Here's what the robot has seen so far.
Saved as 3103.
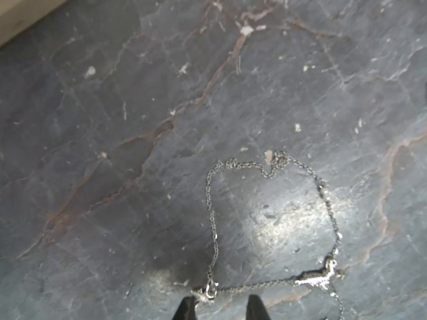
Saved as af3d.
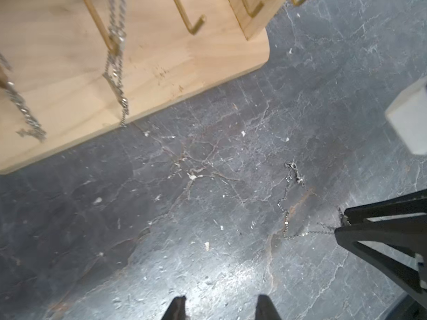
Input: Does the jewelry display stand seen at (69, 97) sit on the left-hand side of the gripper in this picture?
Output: Yes
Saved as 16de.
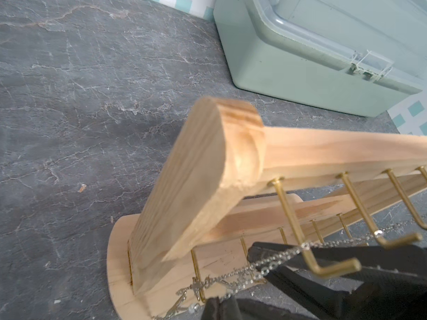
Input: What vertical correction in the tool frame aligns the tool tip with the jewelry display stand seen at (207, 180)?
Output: 60 mm up
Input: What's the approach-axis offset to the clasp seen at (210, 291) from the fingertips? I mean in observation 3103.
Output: About 23 mm
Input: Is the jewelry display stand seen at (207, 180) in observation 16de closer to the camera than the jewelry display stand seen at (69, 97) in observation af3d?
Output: Yes
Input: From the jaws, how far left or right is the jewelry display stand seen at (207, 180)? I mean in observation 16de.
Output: 3 mm to the left
